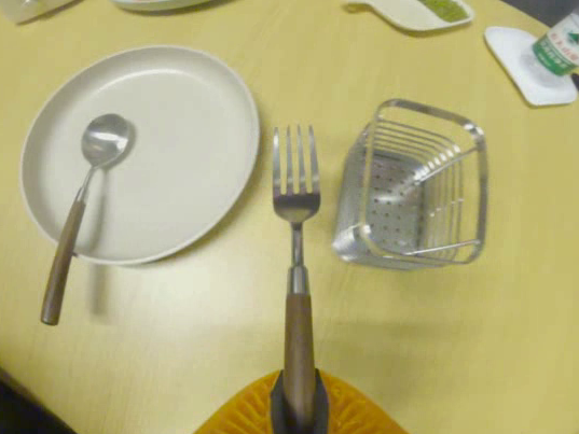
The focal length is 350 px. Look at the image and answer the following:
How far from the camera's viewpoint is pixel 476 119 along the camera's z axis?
340 millimetres

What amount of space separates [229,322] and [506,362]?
0.26 m

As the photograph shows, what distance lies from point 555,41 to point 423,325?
0.43 meters

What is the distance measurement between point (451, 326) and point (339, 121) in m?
0.24

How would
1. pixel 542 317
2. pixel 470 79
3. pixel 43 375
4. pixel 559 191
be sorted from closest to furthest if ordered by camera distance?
1. pixel 43 375
2. pixel 542 317
3. pixel 559 191
4. pixel 470 79

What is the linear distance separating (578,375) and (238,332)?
1.270 ft

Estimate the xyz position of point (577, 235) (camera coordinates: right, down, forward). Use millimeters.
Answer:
(331, 16, 308)

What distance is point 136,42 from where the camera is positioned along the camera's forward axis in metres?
0.34

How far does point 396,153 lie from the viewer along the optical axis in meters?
0.28

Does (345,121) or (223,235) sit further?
(345,121)

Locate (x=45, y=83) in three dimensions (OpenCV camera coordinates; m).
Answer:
(-0.291, -0.191, 0.320)

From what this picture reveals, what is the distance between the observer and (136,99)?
0.996ft

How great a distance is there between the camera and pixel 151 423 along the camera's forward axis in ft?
0.75

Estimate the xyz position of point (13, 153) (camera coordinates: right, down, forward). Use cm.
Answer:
(-30.3, -8.8, 29.5)

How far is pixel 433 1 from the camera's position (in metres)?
0.38

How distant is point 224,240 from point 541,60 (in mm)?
473

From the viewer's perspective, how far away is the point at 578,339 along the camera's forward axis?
0.899ft

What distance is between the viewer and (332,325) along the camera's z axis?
0.27 metres

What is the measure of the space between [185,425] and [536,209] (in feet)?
1.36

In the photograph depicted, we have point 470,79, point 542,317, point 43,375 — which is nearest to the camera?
point 43,375

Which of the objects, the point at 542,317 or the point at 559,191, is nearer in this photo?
the point at 542,317

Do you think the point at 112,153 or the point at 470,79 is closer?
the point at 112,153

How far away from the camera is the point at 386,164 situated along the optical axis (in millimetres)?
296
